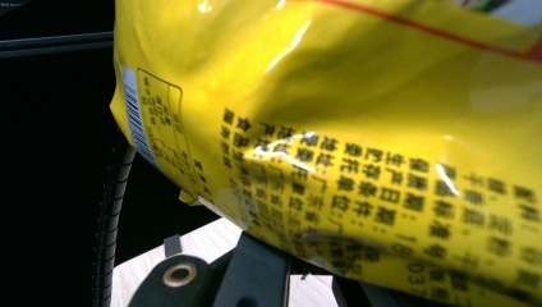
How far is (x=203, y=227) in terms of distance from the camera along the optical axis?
15.44 inches

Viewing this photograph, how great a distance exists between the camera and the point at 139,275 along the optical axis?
1.030ft

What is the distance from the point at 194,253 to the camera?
0.337 m

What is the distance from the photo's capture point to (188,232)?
0.385 meters
